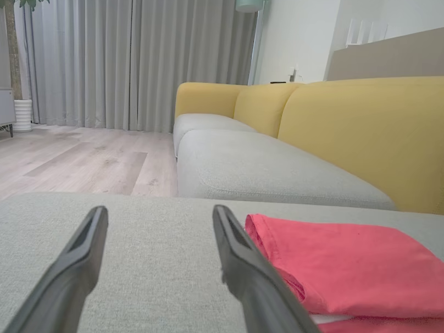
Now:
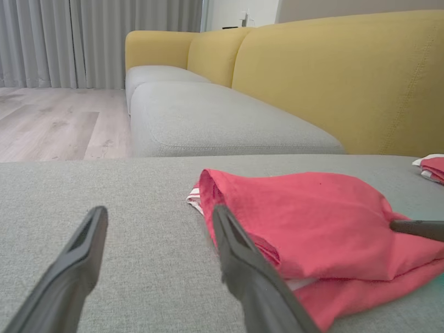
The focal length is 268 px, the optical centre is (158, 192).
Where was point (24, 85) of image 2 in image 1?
[82, 125]
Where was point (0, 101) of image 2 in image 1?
[61, 138]
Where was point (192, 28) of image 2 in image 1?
[240, 80]
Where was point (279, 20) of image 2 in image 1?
[328, 78]
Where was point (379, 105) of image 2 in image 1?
[431, 164]
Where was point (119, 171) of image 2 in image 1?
[176, 208]
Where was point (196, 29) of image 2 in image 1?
[245, 82]
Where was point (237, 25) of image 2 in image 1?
[285, 80]
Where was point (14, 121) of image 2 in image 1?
[72, 156]
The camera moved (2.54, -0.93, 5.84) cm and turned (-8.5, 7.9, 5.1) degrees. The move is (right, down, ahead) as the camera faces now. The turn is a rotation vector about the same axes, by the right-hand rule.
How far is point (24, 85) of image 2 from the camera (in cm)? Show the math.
Match in image 1: (82, 125)
Lens distortion: small
Corrected for the turn = (82, 125) rotated by (8.5, -7.9, -5.1) degrees = (27, 85)
Disparity in x = 27 - 24 = 3 px, too small to triangulate
Estimated depth ≈ 340.9 cm
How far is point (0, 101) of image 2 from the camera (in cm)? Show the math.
Match in image 1: (61, 138)
Lens distortion: small
Corrected for the turn = (61, 138) rotated by (8.5, -7.9, -5.1) degrees = (5, 102)
Disparity in x = 5 - 0 = 5 px, too small to triangulate
Estimated depth ≈ 257.0 cm
